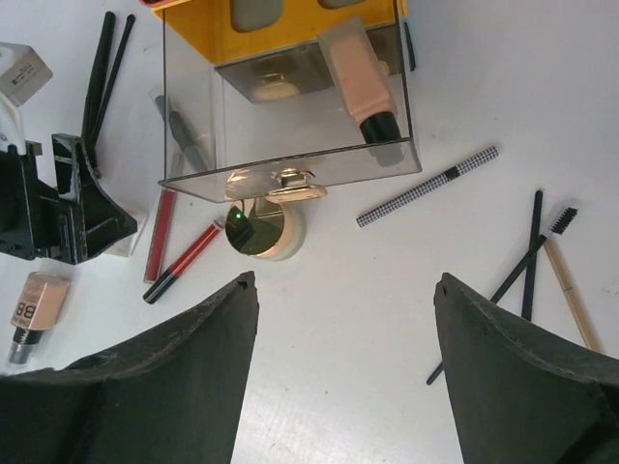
the spot at pixel (358,374) → the spot at pixel (141,327) length (cm) = 22
the spot at pixel (201,194) z-depth (cm) = 29
larger camera distance the spot at pixel (66,303) or the spot at pixel (15,170) = spot at pixel (66,303)
the spot at pixel (435,113) depth estimate (cm) = 36
